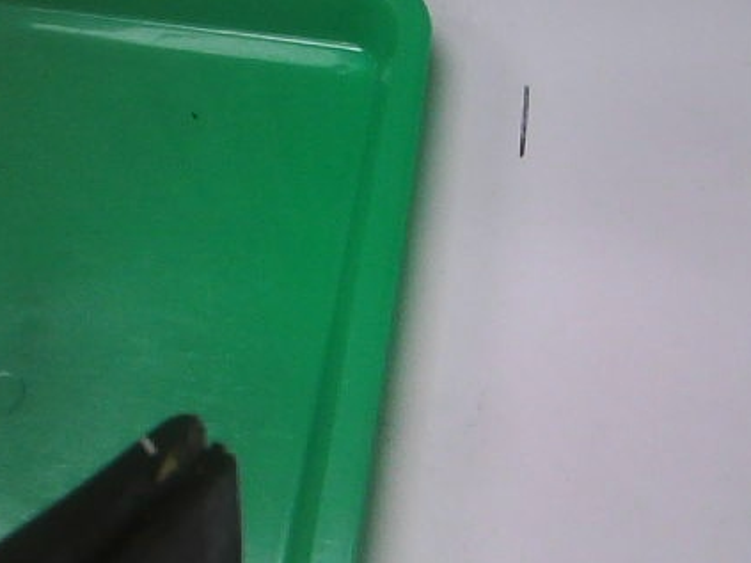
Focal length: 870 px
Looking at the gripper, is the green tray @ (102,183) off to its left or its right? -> left
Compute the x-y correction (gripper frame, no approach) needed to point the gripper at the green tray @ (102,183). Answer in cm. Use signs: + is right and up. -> (-15.6, -3.2)
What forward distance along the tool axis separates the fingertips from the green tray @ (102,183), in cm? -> 23.1
